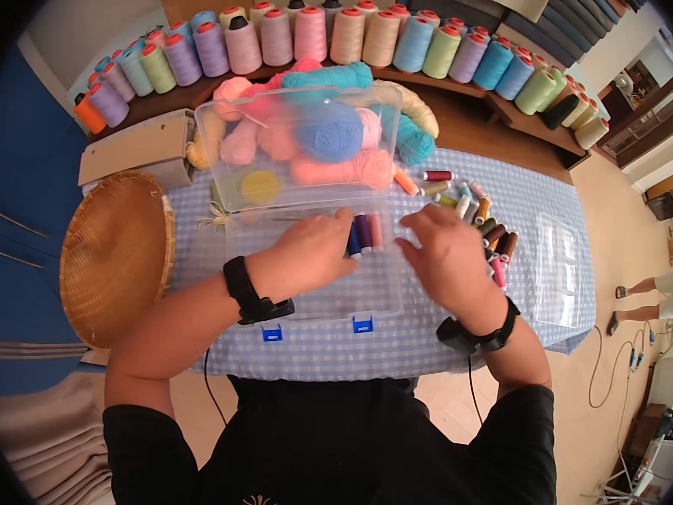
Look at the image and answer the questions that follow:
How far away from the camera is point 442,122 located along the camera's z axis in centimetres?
45.3

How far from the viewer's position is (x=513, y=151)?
0.444m

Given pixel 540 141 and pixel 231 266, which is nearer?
pixel 231 266

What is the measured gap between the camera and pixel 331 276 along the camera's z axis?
28.8 centimetres

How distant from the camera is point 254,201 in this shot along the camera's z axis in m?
0.384

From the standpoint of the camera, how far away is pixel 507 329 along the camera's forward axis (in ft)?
0.797

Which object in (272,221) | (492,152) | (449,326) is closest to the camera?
(449,326)

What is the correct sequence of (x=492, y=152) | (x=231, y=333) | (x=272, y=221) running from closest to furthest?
(x=231, y=333) → (x=272, y=221) → (x=492, y=152)

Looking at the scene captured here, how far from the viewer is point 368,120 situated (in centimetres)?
36.0

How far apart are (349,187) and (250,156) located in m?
0.172

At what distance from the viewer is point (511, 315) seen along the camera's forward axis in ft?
0.810

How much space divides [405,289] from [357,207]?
0.474ft

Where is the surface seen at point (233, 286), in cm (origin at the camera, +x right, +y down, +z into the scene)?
(-9.6, 3.2, 22.8)

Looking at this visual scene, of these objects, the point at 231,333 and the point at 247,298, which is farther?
the point at 231,333

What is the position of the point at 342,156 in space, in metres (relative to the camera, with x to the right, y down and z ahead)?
(0.007, -0.124, 0.318)

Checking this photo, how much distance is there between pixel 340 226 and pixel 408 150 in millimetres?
190

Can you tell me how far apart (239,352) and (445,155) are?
0.485 m

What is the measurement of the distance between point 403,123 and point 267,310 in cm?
35.5

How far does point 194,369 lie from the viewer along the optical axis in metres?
0.338

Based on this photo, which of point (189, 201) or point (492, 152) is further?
point (492, 152)

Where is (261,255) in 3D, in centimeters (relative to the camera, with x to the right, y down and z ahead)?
(-7.6, 0.3, 25.2)

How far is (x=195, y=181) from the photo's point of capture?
398 mm

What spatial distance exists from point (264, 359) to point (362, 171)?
0.309 m
